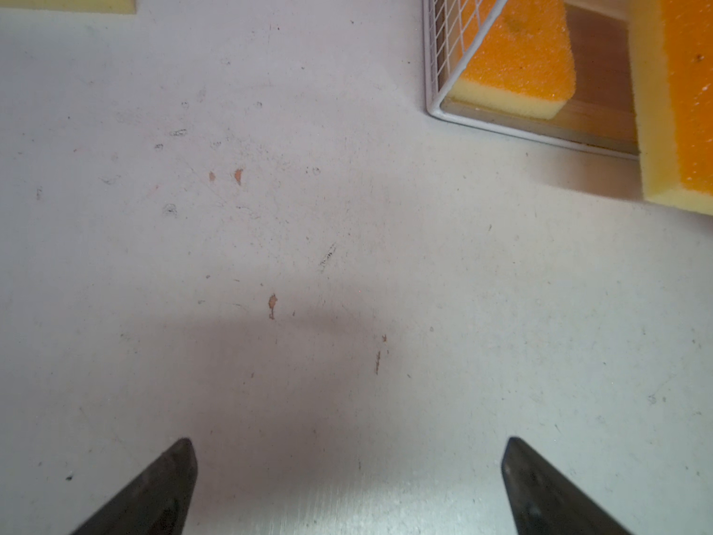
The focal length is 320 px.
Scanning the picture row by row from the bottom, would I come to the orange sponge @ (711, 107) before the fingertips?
No
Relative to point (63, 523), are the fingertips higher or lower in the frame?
Higher
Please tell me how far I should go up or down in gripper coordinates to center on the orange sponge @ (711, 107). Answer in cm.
9 centimetres up
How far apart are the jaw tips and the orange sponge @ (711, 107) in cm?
Approx. 22 centimetres
